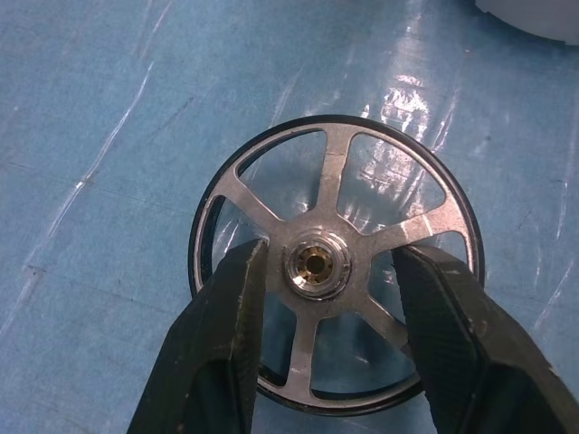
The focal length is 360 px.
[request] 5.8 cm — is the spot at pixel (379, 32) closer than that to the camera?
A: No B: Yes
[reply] A
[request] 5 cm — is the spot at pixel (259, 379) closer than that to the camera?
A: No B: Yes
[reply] A
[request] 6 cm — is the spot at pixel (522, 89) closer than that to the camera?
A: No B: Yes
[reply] A
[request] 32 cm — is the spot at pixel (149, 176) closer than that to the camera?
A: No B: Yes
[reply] B
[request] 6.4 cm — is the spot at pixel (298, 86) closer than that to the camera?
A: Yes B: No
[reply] B
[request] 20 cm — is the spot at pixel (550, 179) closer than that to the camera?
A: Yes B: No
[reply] A
